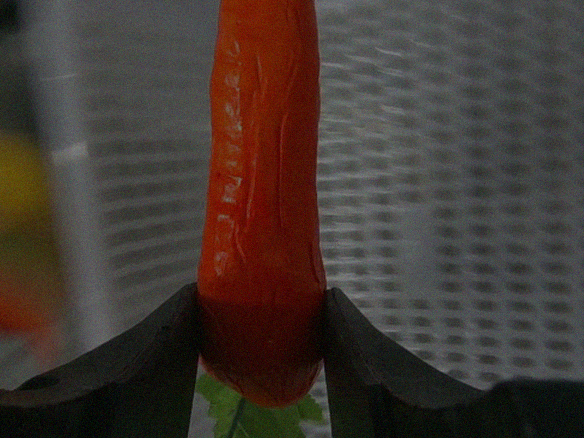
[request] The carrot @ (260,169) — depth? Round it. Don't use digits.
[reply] Twelve centimetres
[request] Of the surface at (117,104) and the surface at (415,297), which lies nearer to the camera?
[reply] The surface at (117,104)
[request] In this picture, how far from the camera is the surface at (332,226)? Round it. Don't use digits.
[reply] Twenty-seven centimetres
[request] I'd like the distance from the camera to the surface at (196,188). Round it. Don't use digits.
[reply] Twenty-five centimetres
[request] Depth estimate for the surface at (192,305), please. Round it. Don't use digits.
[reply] Twelve centimetres
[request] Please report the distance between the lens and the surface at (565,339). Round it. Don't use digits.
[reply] Twenty-two centimetres
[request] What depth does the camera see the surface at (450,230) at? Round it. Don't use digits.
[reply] Twenty-four centimetres
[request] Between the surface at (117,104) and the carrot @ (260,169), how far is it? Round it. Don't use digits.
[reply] Thirteen centimetres
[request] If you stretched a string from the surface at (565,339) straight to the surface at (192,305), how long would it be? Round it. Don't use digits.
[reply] Nineteen centimetres
